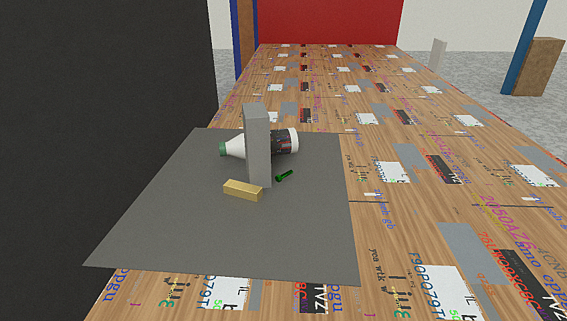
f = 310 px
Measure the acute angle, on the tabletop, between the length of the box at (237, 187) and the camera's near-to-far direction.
~67°.

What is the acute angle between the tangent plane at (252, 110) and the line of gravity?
~90°.

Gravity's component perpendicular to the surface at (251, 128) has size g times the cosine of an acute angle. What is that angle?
~90°.

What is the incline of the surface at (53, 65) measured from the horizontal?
~90°.

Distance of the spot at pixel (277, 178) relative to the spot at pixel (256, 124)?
~0.13 m.

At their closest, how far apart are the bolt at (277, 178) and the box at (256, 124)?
~0.01 m.

